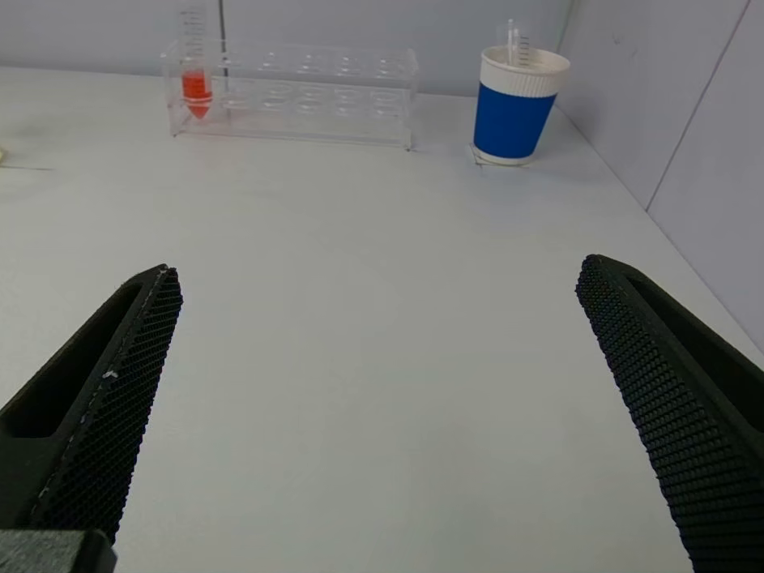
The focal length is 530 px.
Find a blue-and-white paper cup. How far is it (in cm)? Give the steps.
Location: (516, 87)
Edges: (514, 165), (525, 66)
Span in pixels = √((525 − 514)² + (165 − 66)²) = 100 px
True span ≈ 9.0 cm
Depth = focal length × true span / span in pixels = 530 × 9.0 / 100 = 47.7 cm
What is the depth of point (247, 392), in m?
0.274
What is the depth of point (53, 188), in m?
0.425
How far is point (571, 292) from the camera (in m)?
0.355
